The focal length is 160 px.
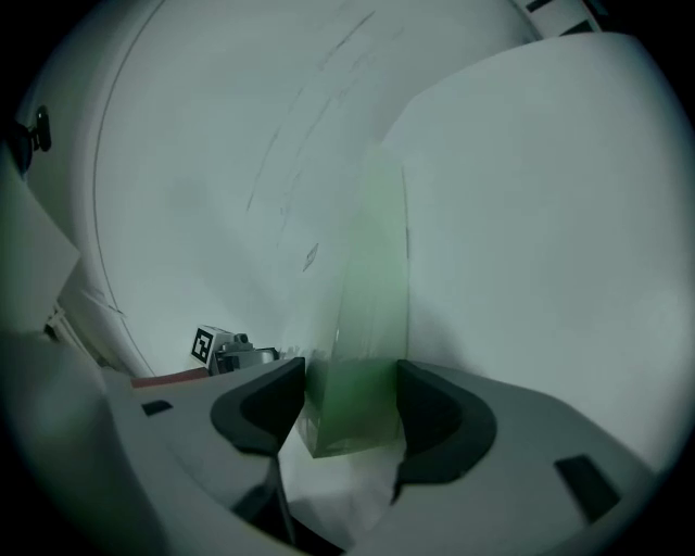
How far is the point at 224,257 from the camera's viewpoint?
660 mm

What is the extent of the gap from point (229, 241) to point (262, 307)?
403 millimetres

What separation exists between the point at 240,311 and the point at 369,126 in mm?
1095

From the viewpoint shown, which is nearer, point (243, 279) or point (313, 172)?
point (313, 172)

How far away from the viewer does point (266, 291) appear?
2.621 ft

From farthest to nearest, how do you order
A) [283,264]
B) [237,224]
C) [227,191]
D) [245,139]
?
[283,264] > [237,224] > [227,191] > [245,139]

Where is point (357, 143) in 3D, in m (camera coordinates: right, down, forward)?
(0.033, -0.495, 0.515)

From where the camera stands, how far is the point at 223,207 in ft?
1.80

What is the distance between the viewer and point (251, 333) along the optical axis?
3.102ft

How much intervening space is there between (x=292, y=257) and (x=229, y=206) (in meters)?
0.35

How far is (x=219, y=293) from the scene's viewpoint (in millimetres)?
755

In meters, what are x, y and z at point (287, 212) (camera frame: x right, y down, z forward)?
(-0.249, -0.259, 0.614)

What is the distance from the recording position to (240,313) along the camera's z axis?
0.85 metres

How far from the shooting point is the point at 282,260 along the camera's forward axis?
2.374 ft

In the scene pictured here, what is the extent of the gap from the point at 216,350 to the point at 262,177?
0.60 metres

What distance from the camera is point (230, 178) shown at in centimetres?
49.7

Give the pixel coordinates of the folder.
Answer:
(369, 325)

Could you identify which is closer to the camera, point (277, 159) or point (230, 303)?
point (277, 159)
